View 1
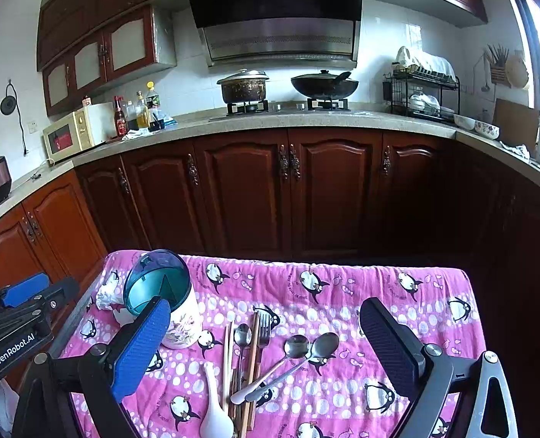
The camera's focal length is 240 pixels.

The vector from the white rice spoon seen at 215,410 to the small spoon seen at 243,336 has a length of 146 millimetres.
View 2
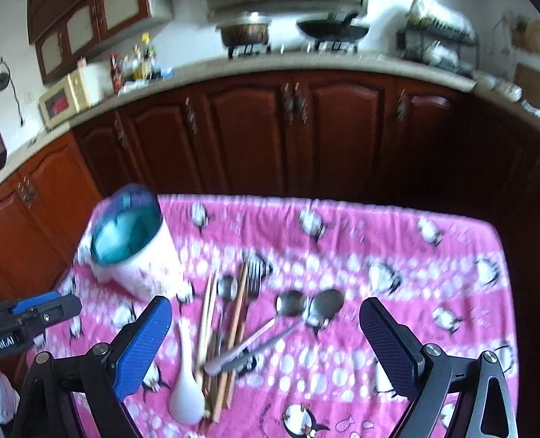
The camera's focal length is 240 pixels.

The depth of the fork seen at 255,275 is 339 millimetres.
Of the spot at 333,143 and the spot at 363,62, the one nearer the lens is the spot at 363,62.
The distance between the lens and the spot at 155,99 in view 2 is 827 millimetres.
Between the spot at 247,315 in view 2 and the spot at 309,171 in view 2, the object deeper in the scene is the spot at 309,171 in view 2.
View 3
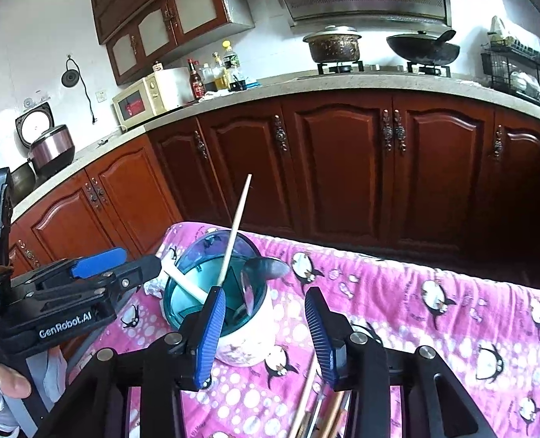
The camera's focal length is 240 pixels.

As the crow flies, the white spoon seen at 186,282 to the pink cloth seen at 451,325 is 337 millimetres.
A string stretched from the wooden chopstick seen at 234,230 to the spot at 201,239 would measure 47 millimetres.
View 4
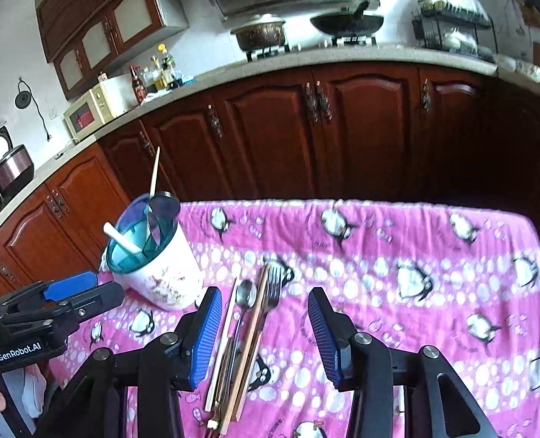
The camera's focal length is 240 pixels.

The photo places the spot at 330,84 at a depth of 724 millimetres.
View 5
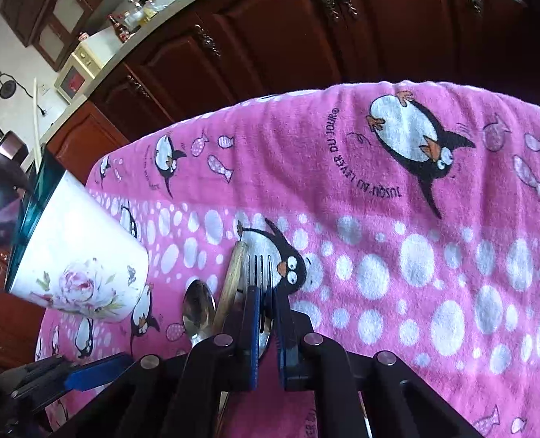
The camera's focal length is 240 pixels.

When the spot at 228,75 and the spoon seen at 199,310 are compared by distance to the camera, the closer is the spoon seen at 199,310.
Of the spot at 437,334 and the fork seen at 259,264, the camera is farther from the fork seen at 259,264.
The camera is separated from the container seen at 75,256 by 120 millimetres.
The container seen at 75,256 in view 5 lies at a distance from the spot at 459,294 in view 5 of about 226 millimetres.
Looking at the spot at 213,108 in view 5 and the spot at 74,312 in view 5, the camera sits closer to the spot at 74,312 in view 5.
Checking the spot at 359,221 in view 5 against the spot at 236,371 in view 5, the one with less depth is the spot at 236,371 in view 5.
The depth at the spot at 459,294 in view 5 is 79 millimetres.
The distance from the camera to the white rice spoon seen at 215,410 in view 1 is 243 millimetres.
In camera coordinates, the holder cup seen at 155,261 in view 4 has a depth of 252 millimetres.
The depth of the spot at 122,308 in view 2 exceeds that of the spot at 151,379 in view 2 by 87 millimetres.
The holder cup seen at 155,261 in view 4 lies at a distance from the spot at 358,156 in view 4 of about 852 millimetres.
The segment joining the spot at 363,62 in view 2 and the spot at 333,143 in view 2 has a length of 357 millimetres.
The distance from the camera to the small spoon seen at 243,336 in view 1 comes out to 371 millimetres.
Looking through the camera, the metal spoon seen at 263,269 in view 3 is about 183 millimetres away.
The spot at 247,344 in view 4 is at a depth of 247 millimetres.
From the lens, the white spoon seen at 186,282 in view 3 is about 260 millimetres away.
